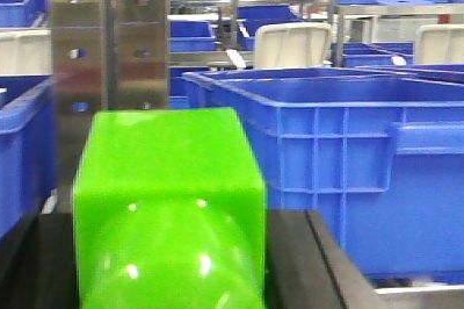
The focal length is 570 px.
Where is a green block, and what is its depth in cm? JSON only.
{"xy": [169, 215], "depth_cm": 8.5}
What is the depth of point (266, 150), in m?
0.556
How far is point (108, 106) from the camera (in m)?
0.564
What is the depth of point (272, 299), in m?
0.089
